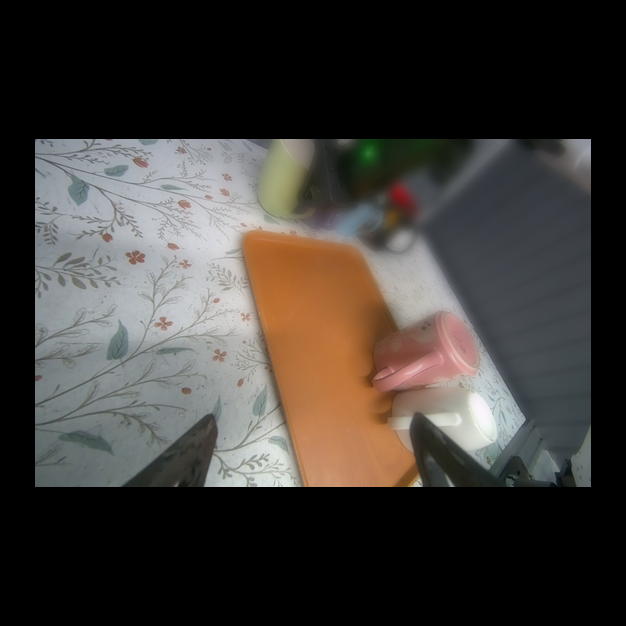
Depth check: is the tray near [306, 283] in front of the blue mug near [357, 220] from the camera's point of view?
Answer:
Yes
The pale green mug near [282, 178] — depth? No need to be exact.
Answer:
Depth: 0.29m.
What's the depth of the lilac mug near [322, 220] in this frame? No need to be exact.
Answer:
Close to 0.38m.
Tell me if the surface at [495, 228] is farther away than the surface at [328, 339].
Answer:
Yes
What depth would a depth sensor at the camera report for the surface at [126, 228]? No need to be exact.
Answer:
That's 0.22m.
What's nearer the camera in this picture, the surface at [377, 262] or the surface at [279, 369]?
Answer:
The surface at [279, 369] sits closer.
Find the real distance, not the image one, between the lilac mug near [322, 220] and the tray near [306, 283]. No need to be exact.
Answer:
Roughly 0.14m.
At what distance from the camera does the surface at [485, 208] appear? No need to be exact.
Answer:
The surface at [485, 208] sits about 0.63m away.
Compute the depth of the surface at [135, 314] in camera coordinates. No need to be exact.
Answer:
Approximately 0.19m.
